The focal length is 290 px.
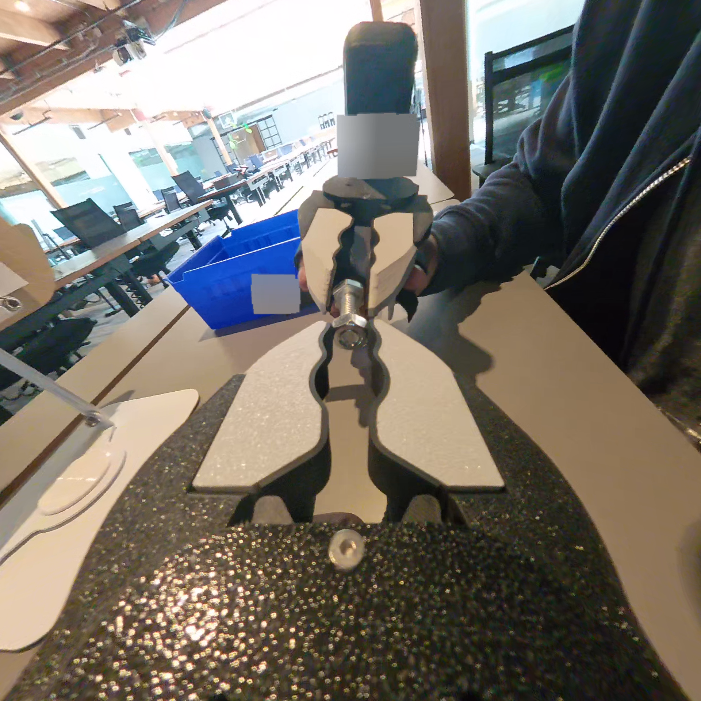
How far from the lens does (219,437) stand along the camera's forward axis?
7.3 centimetres

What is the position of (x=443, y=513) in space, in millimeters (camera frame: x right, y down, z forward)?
(20, 35, 64)

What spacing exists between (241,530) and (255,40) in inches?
280.74

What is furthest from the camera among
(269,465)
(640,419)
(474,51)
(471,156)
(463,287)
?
(474,51)

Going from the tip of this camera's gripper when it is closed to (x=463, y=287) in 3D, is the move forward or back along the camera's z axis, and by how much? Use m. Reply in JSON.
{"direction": "forward", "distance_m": 0.229}

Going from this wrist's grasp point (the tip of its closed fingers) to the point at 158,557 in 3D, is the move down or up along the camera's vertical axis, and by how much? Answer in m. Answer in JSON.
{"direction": "down", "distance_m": 0.047}

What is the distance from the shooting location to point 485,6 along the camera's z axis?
311.2 cm

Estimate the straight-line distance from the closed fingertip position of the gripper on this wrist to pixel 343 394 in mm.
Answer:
151

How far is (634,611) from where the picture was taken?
12.8 cm

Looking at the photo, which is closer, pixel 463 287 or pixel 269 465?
pixel 269 465

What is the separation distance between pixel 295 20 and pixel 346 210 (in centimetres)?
684.8

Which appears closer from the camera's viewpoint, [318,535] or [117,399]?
[318,535]

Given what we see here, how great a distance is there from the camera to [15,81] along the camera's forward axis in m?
4.375

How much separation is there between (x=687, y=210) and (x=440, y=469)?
0.827 ft

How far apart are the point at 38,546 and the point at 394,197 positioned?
0.396 m

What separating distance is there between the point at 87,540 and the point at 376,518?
234 millimetres

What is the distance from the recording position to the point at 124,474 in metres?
0.278

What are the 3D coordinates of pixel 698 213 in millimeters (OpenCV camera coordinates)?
(212, -84, 179)

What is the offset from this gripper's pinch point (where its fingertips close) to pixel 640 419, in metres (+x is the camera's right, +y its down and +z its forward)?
(0.186, 0.056, 0.046)

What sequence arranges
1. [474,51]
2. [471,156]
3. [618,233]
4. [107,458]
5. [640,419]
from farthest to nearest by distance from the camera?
[474,51]
[471,156]
[107,458]
[618,233]
[640,419]

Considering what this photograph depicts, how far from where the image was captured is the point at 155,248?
2.254 m

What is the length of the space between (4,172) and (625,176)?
770.6 centimetres

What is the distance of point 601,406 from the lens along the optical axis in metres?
0.202

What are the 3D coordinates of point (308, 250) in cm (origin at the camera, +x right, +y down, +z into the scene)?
(-2.5, -6.0, 17.7)

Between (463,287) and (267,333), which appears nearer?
(463,287)

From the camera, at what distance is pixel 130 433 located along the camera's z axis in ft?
1.064

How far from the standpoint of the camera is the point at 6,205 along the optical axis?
457.7 centimetres
